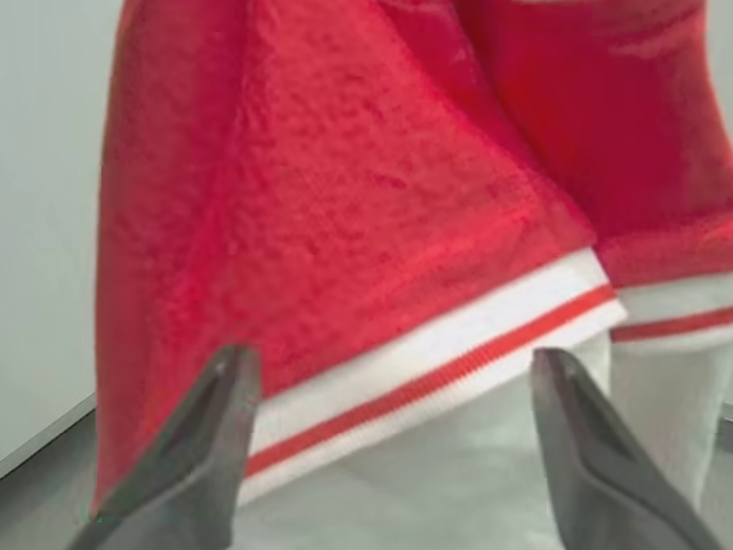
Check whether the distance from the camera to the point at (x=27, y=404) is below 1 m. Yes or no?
Yes.
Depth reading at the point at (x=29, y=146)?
0.639 m.
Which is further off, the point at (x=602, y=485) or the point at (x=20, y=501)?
The point at (x=20, y=501).
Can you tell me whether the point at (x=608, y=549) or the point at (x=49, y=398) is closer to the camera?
The point at (x=608, y=549).
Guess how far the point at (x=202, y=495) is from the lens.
0.083 m.
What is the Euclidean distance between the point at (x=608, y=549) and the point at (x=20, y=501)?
0.798 m.
